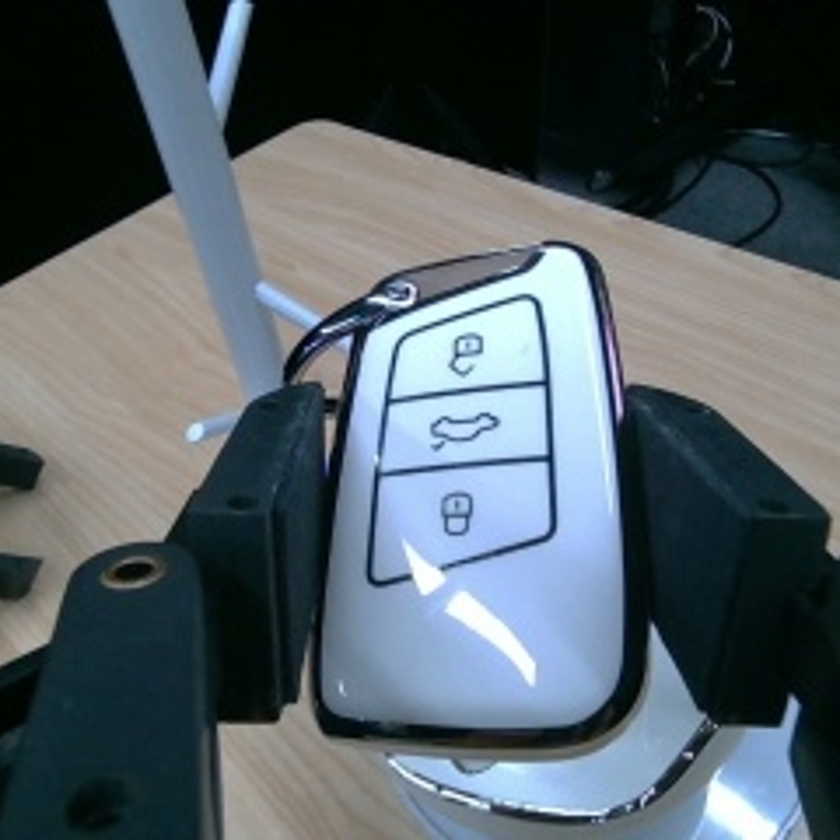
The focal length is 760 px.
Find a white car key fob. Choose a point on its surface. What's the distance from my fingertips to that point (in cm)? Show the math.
Where the fingertips would meet: at (472, 464), depth ≈ 11.2 cm
White car key fob: at (481, 617), depth ≈ 9.1 cm
Forward = object depth − fingertip depth = 9.1 − 11.2 = -2.1 cm
Right of the fingertips ≈ -0.1 cm
Down from the fingertips ≈ 1.7 cm
Straight-line distance = √(forward² + right² + down²) = √((-2.1)² + (-0.1)² + 1.7²) = 2.7 cm
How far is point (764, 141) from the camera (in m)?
1.725
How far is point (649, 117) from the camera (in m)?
1.537
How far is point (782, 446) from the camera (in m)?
0.363
